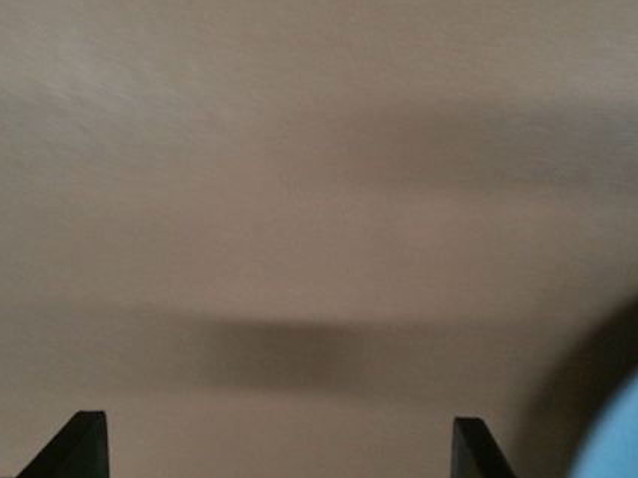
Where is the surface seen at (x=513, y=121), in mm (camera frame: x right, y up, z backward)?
(69, 41, -205)

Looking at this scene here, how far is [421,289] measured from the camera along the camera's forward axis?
0.219 m

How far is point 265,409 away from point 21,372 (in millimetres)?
98

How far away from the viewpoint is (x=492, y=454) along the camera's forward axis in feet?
0.425

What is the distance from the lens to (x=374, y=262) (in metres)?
0.218

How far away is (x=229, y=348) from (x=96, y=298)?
5.5 centimetres

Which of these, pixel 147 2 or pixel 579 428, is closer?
pixel 147 2

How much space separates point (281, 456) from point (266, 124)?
0.130 metres

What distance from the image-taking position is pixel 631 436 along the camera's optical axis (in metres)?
0.214

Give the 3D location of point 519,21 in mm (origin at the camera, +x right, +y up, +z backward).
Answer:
(69, 75, -198)

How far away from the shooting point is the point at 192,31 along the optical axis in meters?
0.204

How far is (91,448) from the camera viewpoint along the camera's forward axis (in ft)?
0.466

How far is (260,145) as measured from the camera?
211 mm

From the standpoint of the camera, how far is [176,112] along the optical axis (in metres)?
0.210

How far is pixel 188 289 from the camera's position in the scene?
0.224 meters

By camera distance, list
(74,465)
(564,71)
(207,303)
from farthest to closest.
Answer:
(207,303), (564,71), (74,465)

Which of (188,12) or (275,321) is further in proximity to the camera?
(275,321)

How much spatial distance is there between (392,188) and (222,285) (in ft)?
0.240

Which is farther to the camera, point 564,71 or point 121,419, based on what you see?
point 121,419

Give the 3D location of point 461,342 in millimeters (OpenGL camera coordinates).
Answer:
(54, -39, -223)

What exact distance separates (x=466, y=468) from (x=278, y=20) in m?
0.153

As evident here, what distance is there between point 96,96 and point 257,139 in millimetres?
61

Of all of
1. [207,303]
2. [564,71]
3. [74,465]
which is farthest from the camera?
[207,303]
